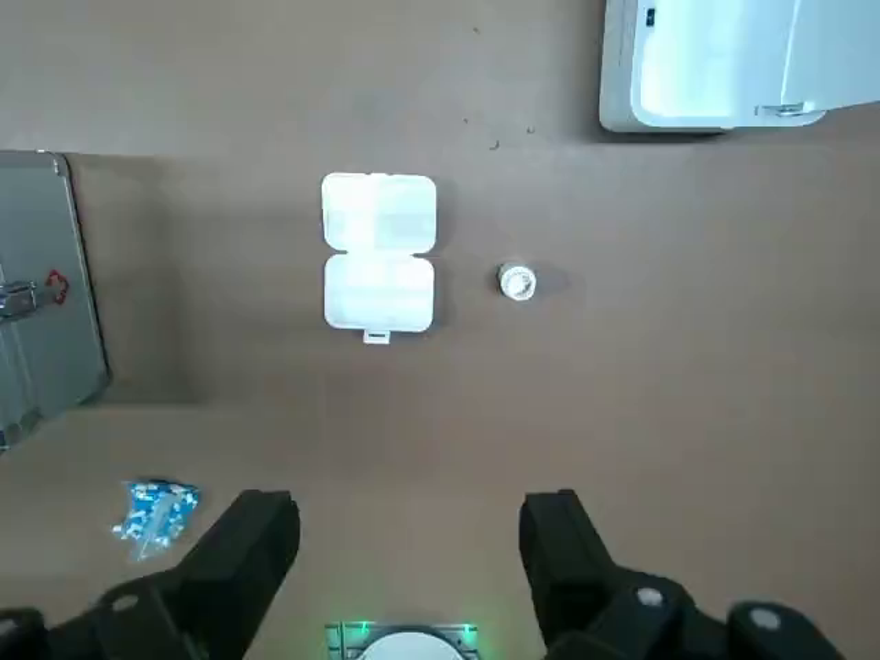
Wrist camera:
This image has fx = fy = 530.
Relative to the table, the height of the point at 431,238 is 0.016m.
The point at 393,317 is 0.019m above the table.
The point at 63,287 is 0.048m above the table.
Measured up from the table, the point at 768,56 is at 0.033m.
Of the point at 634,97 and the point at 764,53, the point at 764,53 is lower.
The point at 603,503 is 0.000m above the table.
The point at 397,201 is 0.020m above the table.
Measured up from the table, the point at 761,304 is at 0.000m.
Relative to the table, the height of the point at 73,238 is 0.018m.
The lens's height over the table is 0.543m.
